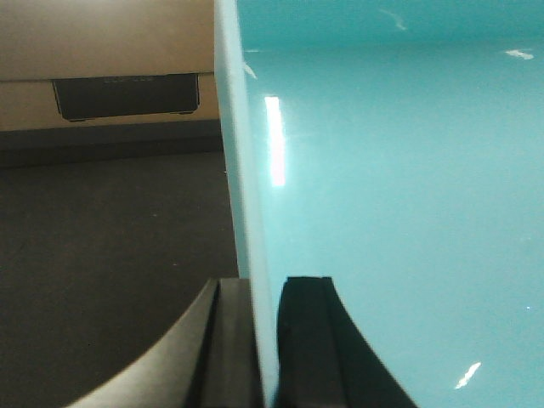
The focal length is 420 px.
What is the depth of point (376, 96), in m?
0.226
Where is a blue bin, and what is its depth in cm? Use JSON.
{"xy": [383, 212], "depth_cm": 20.5}
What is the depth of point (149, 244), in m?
0.685
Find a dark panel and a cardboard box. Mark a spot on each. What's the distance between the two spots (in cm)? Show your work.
Dark panel: at (127, 94), depth: about 75.3 cm
Cardboard box: at (102, 38), depth: about 69.5 cm
Gap across the image: about 8.3 cm
Depth gap = 75.3 - 69.5 = 5.8 cm
Straight-line distance = sqrt(gap across the image^2 + depth gap^2) = sqrt(8.3^2 + 5.8^2) = 10.1 cm
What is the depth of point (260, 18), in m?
0.211
